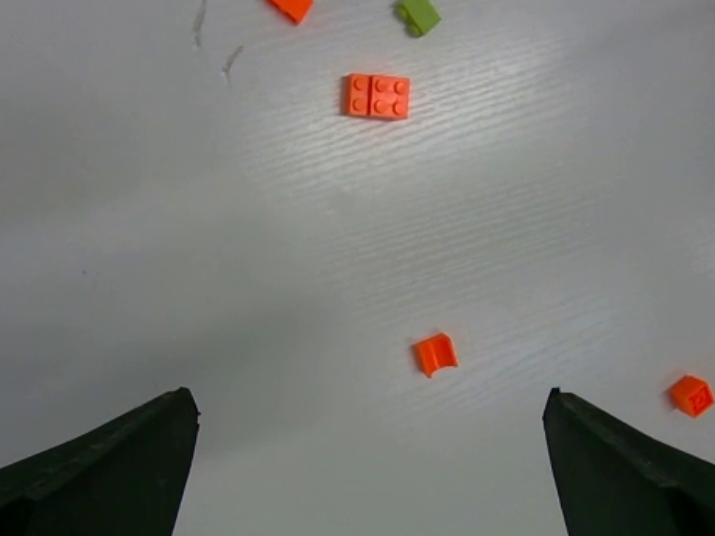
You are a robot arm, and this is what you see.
1. Working up from the photo's lower edge, would the orange lego near (692, 394) be met sooner than the green lego near (415, 8)? Return JSON.
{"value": "yes"}
2. Working up from the photo's lower edge, would the green lego near (415, 8) be met sooner than the orange lego near (692, 394)? Return JSON.
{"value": "no"}
3. Which way should the camera pan to bring the orange lego near (692, 394) to the centre of the view, right or left? Return JSON.
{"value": "right"}
4. Would the orange lego near (692, 394) have to move leftward in the image to sit directly above or below the green lego near (415, 8)? Return JSON.
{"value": "yes"}
